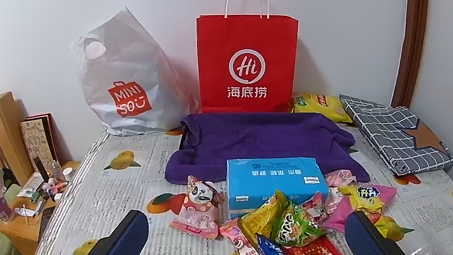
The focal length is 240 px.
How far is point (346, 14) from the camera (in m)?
0.58
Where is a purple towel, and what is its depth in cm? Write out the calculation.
Position in the image: (215, 139)
Edge pixels: (179, 148), (350, 146)
Apparent size = sqrt((350 - 179)^2 + (148 - 146)^2) = 171 px
Real size ≈ 36.8 cm
Distance = focal length * real size / apparent size = 240 * 36.8 / 171 = 51.6 cm
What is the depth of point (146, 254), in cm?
29.6
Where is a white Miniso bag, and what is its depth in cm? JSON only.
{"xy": [132, 86], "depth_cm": 47.2}
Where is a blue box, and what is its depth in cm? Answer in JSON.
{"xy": [254, 180], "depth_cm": 35.1}
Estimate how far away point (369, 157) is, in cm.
49.4
